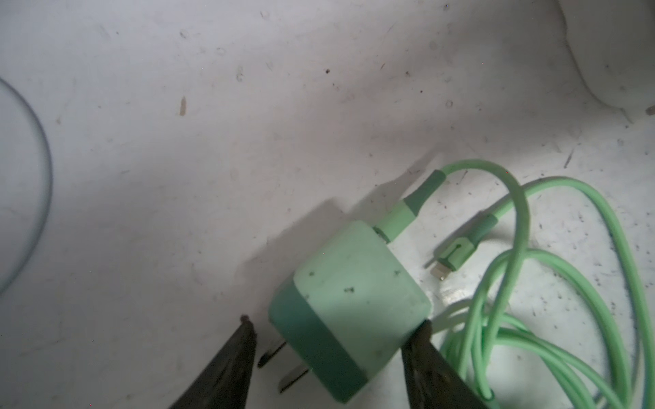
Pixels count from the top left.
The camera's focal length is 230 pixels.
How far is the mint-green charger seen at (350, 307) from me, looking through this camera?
about 2.9 inches
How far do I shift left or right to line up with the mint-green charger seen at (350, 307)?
right 0.3 inches
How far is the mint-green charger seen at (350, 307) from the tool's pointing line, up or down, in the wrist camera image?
up 1.0 inches
